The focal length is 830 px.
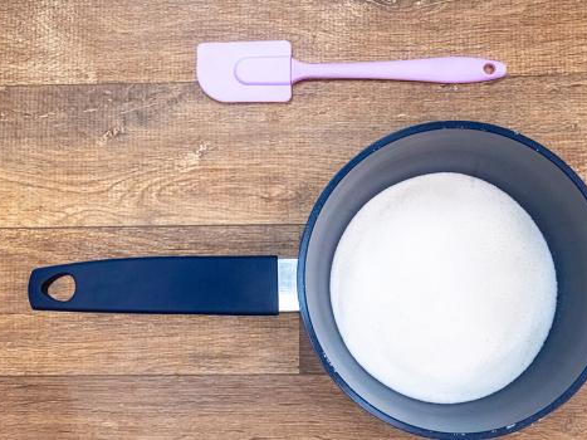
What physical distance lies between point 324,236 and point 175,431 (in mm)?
196

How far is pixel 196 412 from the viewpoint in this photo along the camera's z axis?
606mm

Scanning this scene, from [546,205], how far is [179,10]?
1.01 ft

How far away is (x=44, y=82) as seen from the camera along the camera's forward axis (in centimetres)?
63

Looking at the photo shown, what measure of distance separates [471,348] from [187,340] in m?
0.20

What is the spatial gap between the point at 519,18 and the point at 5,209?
0.41m

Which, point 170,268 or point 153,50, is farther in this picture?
point 153,50

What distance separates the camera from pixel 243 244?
1.99ft

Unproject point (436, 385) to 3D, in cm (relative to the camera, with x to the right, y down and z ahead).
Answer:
(10, 11, 55)

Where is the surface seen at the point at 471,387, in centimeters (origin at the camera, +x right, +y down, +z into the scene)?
(12, 11, 55)

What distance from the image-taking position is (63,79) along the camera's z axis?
63cm

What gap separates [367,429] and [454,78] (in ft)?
0.85

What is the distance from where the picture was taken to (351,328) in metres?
0.56

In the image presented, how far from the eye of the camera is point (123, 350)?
2.00ft

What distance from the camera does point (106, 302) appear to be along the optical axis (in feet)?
1.76

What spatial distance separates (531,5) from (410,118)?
0.41 ft

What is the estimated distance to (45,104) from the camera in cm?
63

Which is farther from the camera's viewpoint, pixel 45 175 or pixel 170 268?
pixel 45 175

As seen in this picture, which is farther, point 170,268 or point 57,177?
point 57,177

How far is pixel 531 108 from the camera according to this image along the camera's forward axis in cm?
60

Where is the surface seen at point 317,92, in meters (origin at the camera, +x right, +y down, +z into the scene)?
(0.02, -0.09, 0.61)
